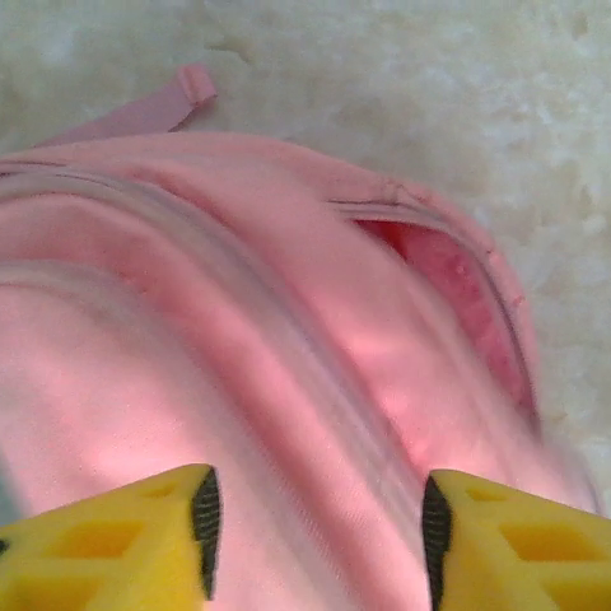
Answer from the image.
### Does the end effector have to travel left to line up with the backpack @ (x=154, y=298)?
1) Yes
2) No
1) Yes

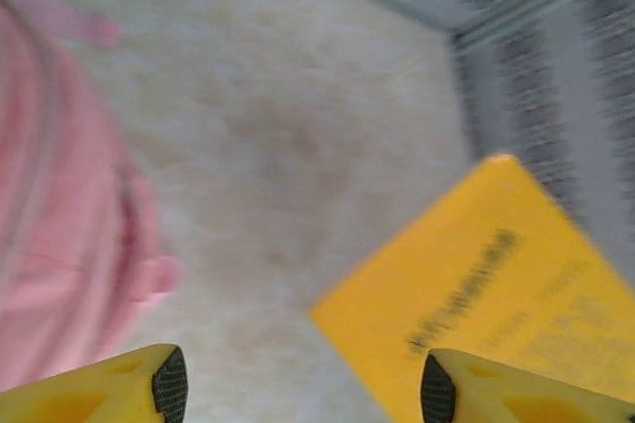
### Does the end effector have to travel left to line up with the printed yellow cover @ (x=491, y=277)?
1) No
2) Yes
1) No

